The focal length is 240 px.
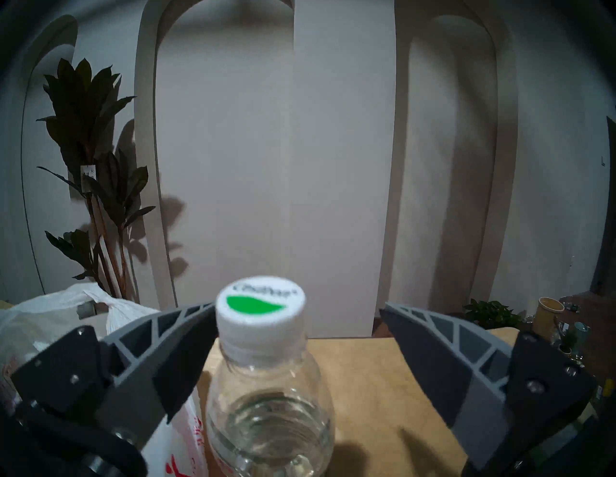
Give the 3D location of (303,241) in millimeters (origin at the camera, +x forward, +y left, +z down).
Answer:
(1246, 7, 15)

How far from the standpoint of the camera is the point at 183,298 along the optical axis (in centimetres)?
151.9

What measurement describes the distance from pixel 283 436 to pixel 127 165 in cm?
141.2

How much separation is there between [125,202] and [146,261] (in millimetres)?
364

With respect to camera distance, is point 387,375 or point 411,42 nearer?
point 387,375

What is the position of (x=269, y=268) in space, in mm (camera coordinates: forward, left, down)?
(1474, 224, 190)

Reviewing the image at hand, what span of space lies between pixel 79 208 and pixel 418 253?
6.861ft

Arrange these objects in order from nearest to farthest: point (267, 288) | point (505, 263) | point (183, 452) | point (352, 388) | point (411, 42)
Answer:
point (267, 288) → point (183, 452) → point (352, 388) → point (411, 42) → point (505, 263)

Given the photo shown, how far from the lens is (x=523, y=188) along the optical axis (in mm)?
1193

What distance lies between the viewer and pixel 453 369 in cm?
6.5

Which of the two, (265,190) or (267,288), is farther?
(265,190)

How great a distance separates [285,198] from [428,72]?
112.8 cm

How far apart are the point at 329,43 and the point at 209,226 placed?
1164 mm

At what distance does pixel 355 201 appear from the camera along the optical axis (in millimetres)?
1197

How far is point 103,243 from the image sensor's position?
112.4 cm

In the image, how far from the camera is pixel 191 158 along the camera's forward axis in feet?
4.216

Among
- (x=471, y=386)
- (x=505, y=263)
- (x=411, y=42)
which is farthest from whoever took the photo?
(x=505, y=263)

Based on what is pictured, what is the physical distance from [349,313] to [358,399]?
1198 millimetres

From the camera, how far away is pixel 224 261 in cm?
145.6

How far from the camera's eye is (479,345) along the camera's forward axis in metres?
0.067

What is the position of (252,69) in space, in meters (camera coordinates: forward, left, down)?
(1.166, 0.281, -0.912)

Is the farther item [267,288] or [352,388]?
[352,388]

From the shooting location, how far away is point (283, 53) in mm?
1147
